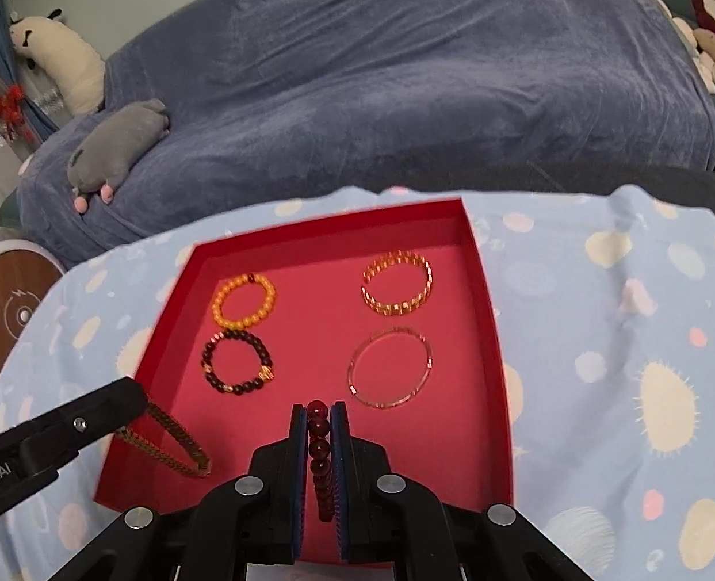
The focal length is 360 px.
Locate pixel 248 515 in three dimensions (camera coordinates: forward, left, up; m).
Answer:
(0.064, 0.023, -0.049)

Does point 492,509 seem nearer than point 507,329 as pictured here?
Yes

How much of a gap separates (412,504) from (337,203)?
0.34m

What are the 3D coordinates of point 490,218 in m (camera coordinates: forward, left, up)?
(0.310, -0.124, 0.068)

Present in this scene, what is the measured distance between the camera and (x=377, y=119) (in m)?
0.72

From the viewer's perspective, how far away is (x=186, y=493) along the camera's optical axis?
194 millimetres

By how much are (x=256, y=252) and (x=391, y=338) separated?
148mm

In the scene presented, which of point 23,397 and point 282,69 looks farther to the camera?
point 282,69

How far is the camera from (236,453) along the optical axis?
8.29 inches

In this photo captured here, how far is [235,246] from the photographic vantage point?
0.31 metres

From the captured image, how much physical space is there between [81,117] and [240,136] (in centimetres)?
99.1

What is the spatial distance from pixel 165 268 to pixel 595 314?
44.6 cm

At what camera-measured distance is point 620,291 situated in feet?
0.71

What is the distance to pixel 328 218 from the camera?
0.28 meters

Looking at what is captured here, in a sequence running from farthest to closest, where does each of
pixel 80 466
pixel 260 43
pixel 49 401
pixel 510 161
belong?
pixel 260 43 > pixel 510 161 > pixel 49 401 > pixel 80 466

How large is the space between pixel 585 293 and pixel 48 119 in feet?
6.46

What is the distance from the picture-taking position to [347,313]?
0.27 meters

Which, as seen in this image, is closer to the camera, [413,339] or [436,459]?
[436,459]

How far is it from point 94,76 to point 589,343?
1.94m

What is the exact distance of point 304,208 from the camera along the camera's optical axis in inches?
15.44

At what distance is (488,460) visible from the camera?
0.565 feet

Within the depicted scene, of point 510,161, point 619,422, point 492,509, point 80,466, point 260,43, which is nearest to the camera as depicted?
point 492,509

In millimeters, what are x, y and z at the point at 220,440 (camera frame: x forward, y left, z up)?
(220, 95, -104)
